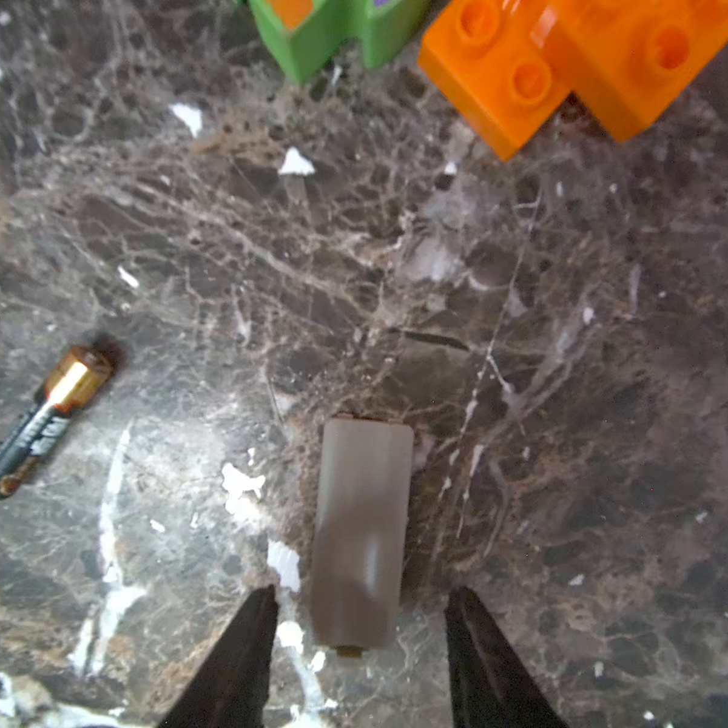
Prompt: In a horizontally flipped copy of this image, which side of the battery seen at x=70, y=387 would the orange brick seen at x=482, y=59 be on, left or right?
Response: Left

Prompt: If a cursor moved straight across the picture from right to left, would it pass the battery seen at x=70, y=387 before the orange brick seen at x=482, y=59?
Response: No

